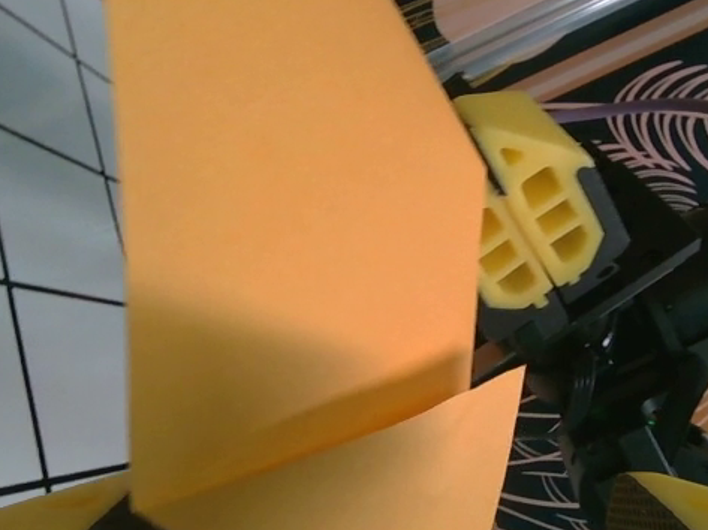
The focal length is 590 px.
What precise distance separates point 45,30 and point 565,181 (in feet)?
1.350

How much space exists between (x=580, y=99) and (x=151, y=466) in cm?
80.3

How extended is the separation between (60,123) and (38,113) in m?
0.018

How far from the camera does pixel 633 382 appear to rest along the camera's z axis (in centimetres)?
26.1

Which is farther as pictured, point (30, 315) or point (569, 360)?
point (30, 315)

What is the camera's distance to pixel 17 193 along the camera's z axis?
13.24 inches

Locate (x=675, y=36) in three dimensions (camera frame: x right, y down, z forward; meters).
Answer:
(0.409, -0.290, 0.736)

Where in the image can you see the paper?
(282, 220)

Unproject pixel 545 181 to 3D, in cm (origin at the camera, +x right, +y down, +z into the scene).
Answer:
(5.3, -2.3, 16.1)

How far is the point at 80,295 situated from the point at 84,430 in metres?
0.081

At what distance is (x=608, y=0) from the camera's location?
759 mm

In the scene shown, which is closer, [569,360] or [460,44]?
[569,360]

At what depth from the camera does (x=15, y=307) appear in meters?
0.301

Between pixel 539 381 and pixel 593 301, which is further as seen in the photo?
pixel 539 381

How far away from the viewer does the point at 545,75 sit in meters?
0.785

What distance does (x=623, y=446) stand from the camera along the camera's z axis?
245mm

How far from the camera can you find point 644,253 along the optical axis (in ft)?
0.628

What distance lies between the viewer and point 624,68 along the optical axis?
2.463 ft
